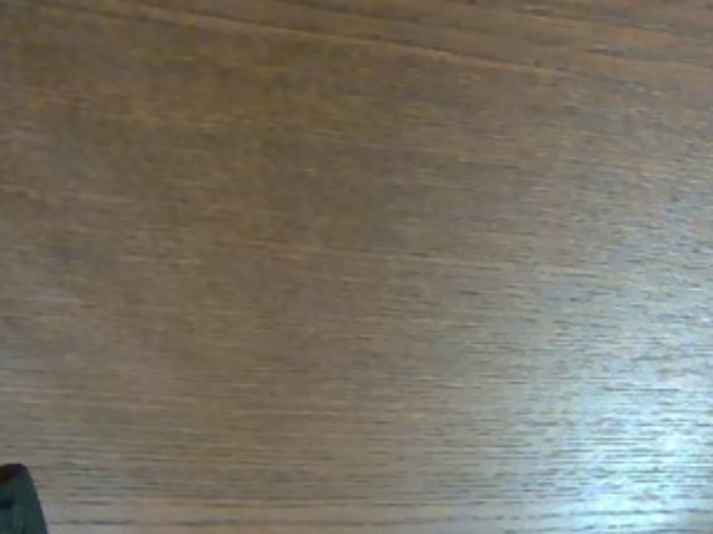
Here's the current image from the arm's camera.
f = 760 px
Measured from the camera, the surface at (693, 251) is 20.5cm away.
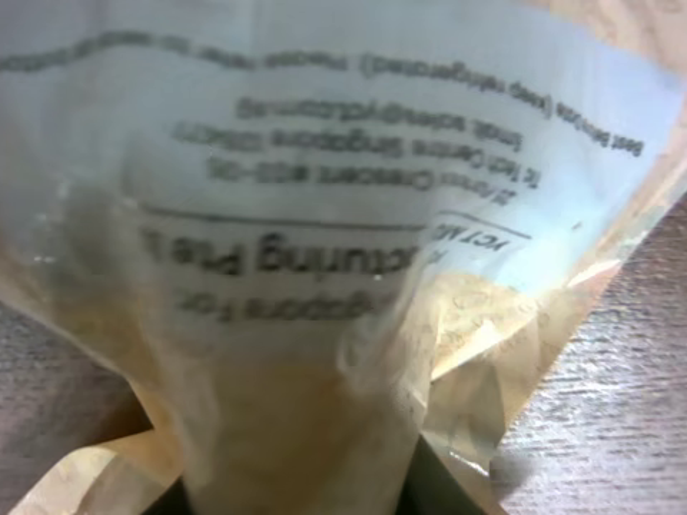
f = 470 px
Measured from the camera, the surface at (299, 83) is 6.0cm away.
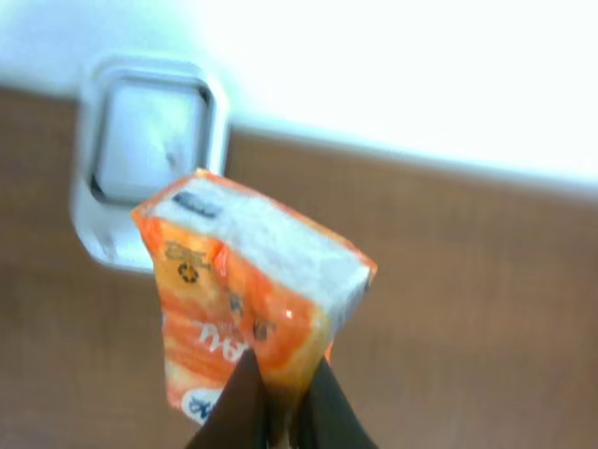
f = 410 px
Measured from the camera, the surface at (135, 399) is 26.6cm away.
